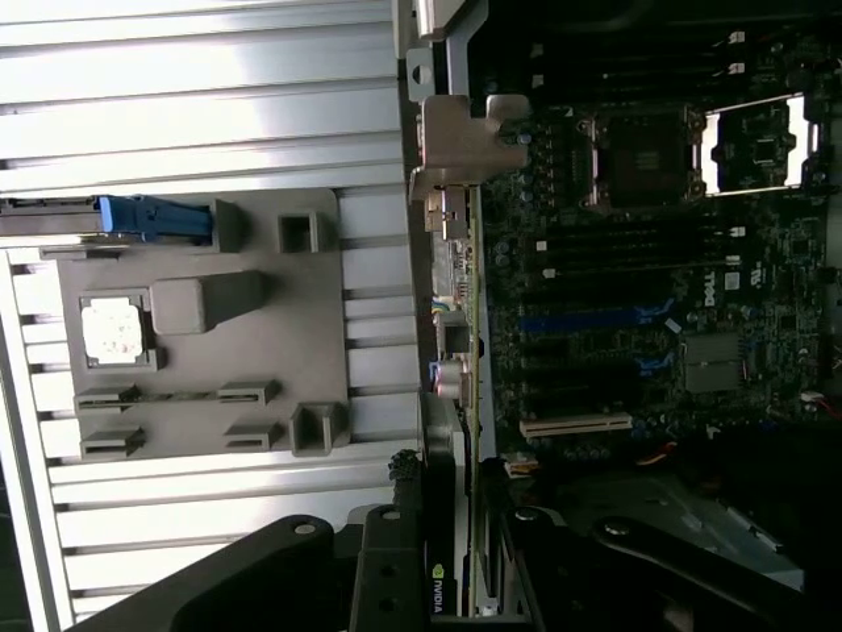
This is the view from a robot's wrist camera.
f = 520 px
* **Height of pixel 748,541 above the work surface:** 0.131m
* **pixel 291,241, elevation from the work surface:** 0.032m
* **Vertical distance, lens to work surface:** 0.414m
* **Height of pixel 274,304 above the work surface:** 0.000m
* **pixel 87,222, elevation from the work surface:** 0.154m
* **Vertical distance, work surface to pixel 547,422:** 0.027m
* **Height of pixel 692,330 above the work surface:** 0.016m
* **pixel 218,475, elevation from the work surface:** 0.000m
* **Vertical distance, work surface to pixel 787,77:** 0.019m
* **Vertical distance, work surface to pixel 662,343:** 0.016m
